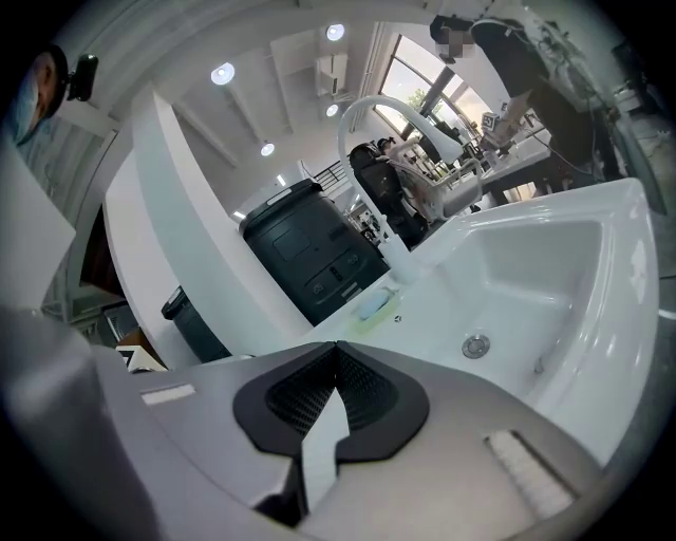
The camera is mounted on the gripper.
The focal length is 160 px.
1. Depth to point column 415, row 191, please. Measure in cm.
About 109.3 centimetres.
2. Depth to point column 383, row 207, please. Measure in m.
Around 1.070 metres.
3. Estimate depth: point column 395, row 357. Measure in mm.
Looks like 81 millimetres.
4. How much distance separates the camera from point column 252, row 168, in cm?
Maybe 437.7 centimetres.
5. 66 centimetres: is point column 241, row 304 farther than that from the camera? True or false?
False.
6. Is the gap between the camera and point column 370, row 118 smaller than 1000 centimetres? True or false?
True.
